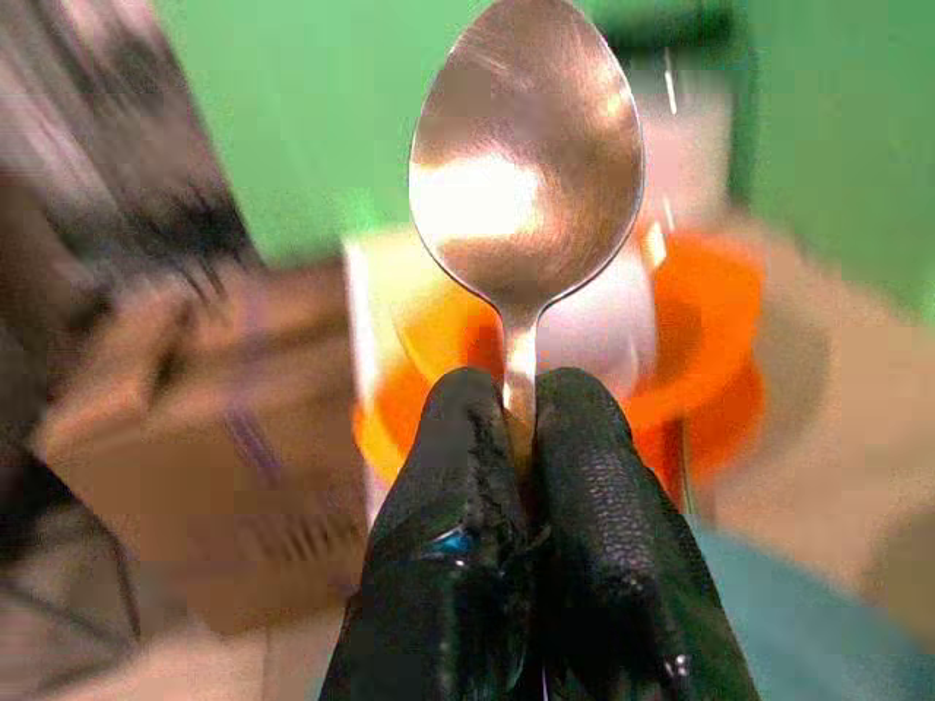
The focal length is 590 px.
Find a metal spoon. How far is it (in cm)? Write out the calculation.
Position in the image: (526, 159)
Opposite edges: (409, 182), (603, 264)
Size in the image = √((603 − 409)² + (264 − 182)²) = 211 px
Real size ≈ 4.0 cm
Distance from the camera = focal length × real size ÷ size in the image = 590 × 4.0 ÷ 211 = 11.2 cm
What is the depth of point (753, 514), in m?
0.245
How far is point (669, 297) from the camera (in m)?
0.298
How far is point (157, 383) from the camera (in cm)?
80.2
